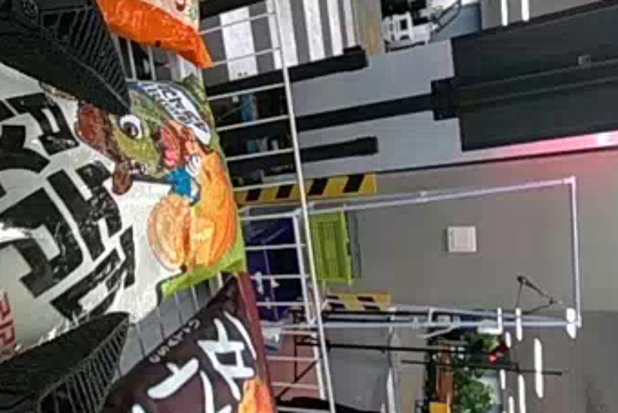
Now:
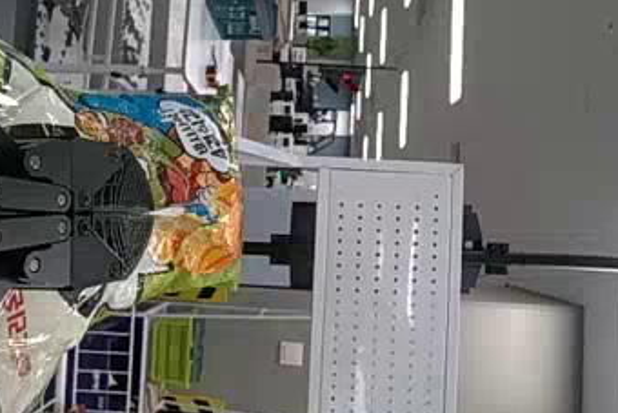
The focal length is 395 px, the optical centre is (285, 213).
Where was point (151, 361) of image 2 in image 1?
[309, 259]
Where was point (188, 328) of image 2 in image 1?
[340, 222]
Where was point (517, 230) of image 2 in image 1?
out of view
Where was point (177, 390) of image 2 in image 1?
[338, 288]
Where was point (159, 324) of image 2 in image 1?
[309, 223]
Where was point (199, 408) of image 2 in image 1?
[364, 304]
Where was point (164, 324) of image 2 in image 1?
[315, 222]
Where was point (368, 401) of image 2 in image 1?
out of view
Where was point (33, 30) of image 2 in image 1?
out of view
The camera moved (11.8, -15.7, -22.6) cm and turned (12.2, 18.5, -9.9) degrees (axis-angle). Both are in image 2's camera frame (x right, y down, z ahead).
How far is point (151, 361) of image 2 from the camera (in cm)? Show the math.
Match in image 1: (309, 259)
Lens distortion: small
With the camera's turn undone = (309, 259) rotated by (-12.2, -18.5, 9.9) degrees = (160, 344)
Disparity in y = 344 - 361 = -17 px
Pixels from centre = 344 - 213 = 131 px
Depth = (focal length · move down - pixels from centre · move ahead) / disparity = (395 · (-15.7) - 131 · (-22.6)) / (-17) = (-6201.5 - (-2960.6)) / (-17) = -3240.9 / (-17) = 190.6 cm
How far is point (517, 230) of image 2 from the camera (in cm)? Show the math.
Match in image 1: out of view, so can't triangulate
Depth ≈ 267.3 cm
